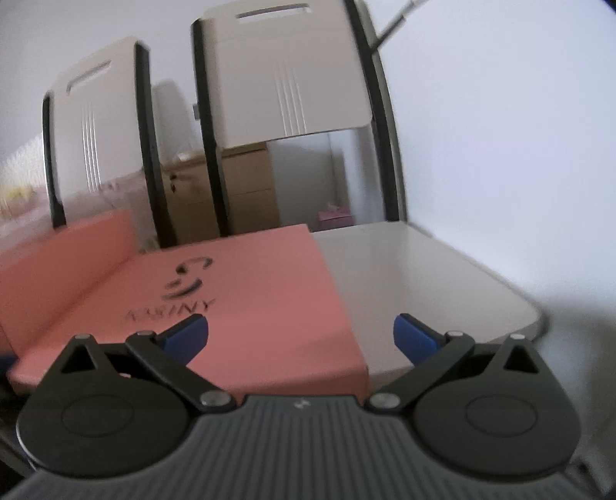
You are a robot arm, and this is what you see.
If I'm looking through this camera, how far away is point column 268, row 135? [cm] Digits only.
48.6
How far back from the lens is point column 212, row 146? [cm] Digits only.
48.7
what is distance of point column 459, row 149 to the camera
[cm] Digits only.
28.9
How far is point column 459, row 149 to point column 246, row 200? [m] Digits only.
0.803
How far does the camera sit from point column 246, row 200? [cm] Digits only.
99.4
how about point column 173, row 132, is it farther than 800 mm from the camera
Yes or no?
yes
